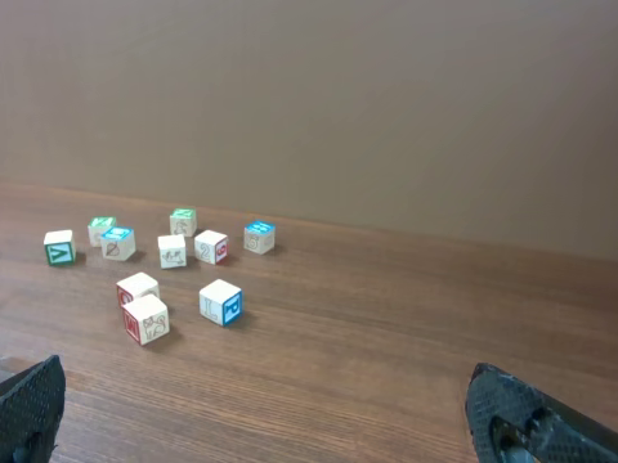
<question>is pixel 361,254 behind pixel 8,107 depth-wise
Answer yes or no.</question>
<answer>No.</answer>
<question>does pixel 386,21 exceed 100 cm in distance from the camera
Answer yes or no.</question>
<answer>No.</answer>
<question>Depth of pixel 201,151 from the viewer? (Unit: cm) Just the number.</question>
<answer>63.0</answer>
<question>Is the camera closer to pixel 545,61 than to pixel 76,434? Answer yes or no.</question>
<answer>No.</answer>
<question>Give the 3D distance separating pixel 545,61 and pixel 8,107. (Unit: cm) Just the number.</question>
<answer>79.1</answer>
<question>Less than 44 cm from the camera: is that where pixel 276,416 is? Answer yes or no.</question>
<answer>Yes.</answer>
